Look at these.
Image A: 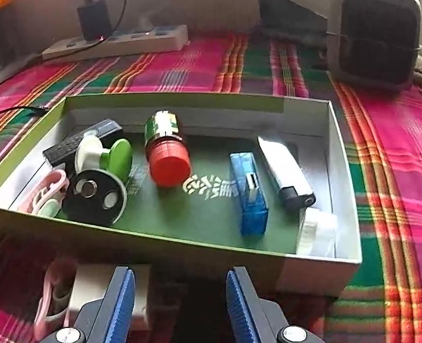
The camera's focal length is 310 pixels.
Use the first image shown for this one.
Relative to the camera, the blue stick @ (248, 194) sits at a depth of 0.171 m.
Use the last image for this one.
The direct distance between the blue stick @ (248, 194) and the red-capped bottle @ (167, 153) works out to 0.059 m.
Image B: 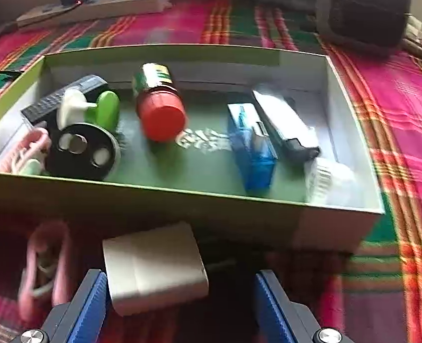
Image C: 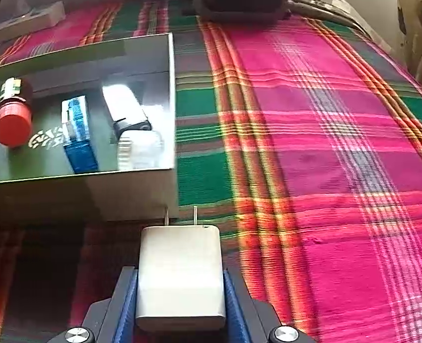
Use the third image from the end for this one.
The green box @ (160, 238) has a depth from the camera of 0.138 m.
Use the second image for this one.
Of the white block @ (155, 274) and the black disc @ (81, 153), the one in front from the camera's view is the white block.
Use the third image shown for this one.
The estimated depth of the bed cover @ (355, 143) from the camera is 0.190 m.
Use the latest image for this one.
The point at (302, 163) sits 0.177 m from the camera.
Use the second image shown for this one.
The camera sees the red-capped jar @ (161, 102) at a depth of 0.176 m.
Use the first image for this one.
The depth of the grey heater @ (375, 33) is 0.293 m.
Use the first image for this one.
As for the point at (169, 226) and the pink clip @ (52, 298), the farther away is the point at (169, 226).
